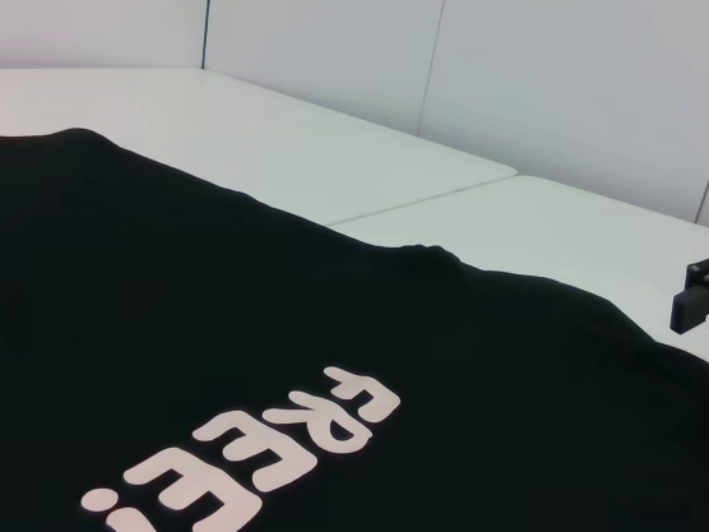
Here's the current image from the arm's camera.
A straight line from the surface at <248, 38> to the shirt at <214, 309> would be 0.759 m long.
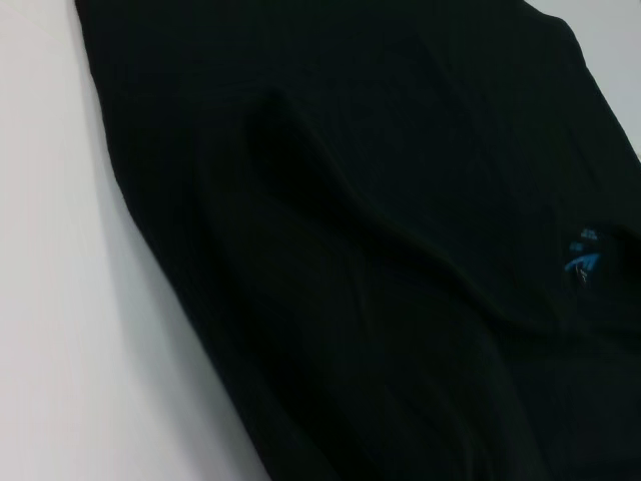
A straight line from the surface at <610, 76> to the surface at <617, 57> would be 0.078 m long.
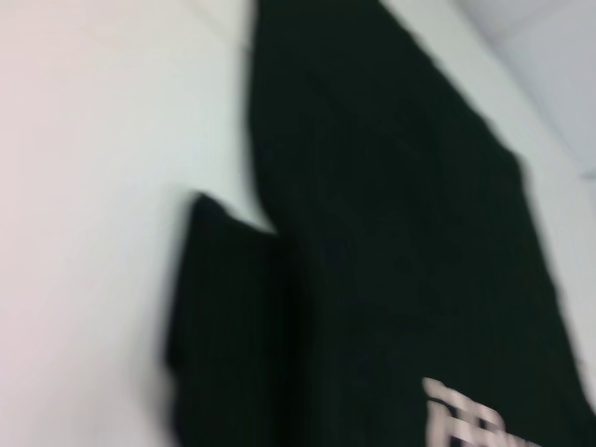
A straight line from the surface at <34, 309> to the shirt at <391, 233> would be 0.266 m long.
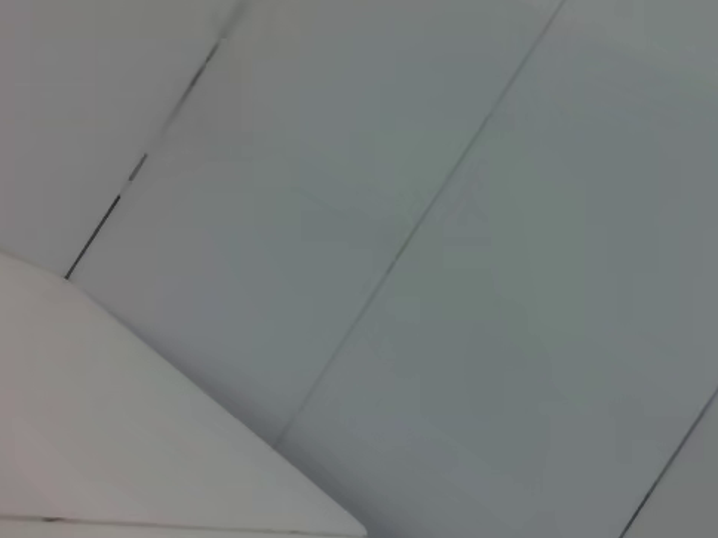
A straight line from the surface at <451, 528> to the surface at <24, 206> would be 0.620 m long.
